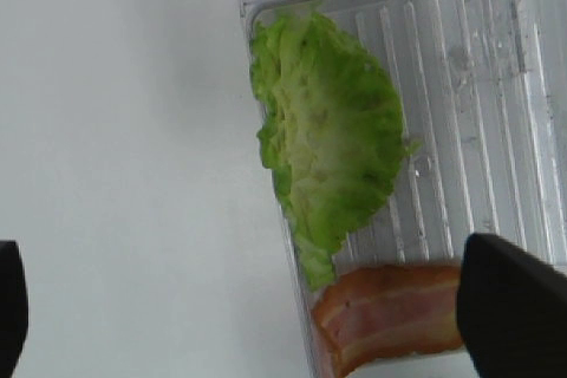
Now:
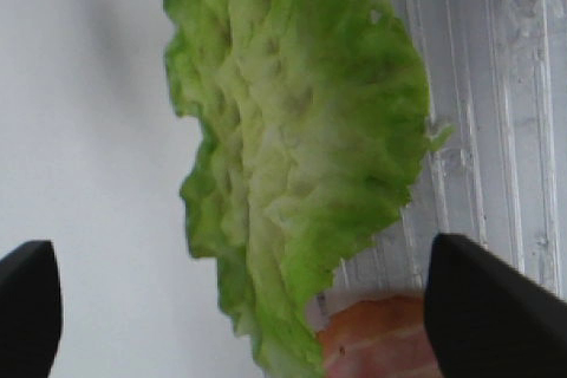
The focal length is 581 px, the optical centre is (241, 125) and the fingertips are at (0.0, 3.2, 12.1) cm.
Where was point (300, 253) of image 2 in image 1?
[319, 222]
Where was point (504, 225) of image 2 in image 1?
[460, 212]
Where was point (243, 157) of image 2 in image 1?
[286, 145]
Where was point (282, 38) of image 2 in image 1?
[309, 76]
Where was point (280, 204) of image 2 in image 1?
[306, 183]
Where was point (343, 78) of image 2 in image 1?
[347, 106]
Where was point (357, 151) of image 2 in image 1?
[356, 154]
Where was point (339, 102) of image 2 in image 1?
[344, 121]
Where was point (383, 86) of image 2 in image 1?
[373, 111]
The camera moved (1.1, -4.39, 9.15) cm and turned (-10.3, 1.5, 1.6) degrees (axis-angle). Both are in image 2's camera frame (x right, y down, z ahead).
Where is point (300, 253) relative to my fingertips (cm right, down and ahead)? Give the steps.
Match in image 1: (319, 222)
Lens distortion: small
Without the rotation = (319, 222) rotated by (10.3, -1.5, -1.6) degrees = (304, 115)
Parallax in y = 115 - 253 = -138 px
Pixels from centre = 115 - 125 = -10 px
Depth = (focal length * move down - pixels from centre * move ahead) / parallax = (581 * (-4.39) - (-10) * 9.15) / (-138) = (-2550.59 - (-91.5)) / (-138) = -2459.09 / (-138) = 17.8 cm
Right of the camera = (x - centre x) * depth / focal length = (300 - 241) * 17.8 / 581 = 1.8 cm
Down from the camera = (y - centre y) * depth / focal length = (253 - 125) * 17.8 / 581 = 3.9 cm
Offset = (right, down, depth) - fingertips = (1.8, 3.9, 17.8) - (0.0, 3.2, 12.1) = (1.8, 0.7, 5.7) cm
If I closed now, would that point be between the fingertips? no
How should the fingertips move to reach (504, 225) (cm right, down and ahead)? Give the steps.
Match in image 1: (460, 212)
Lens distortion: small
Without the rotation = (460, 212) rotated by (10.3, -1.5, -1.6) degrees = (442, 101)
Parallax in y = 101 - 225 = -124 px
Pixels from centre = 101 - 125 = -24 px
Depth = (focal length * move down - pixels from centre * move ahead) / parallax = (581 * (-4.39) - (-24) * 9.15) / (-124) = (-2550.59 - (-219.6)) / (-124) = -2330.99 / (-124) = 18.8 cm
Right of the camera = (x - centre x) * depth / focal length = (504 - 241) * 18.8 / 581 = 8.5 cm
Down from the camera = (y - centre y) * depth / focal length = (225 - 125) * 18.8 / 581 = 3.2 cm
Offset = (right, down, depth) - fingertips = (8.5, 3.2, 18.8) - (0.0, 3.2, 12.1) = (8.5, 0.0, 6.7) cm
If I closed now, would that point be between the fingertips? no
